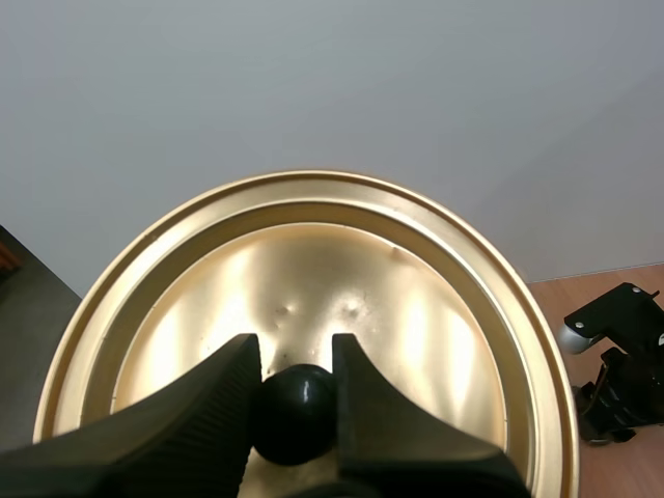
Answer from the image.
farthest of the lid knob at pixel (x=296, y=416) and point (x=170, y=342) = Point (x=170, y=342).
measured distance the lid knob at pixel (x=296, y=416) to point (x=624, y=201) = 55cm.
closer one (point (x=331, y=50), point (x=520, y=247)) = Point (x=331, y=50).
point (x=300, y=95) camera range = 40cm.
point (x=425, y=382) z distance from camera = 14cm.
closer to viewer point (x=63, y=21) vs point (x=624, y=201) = Point (x=63, y=21).
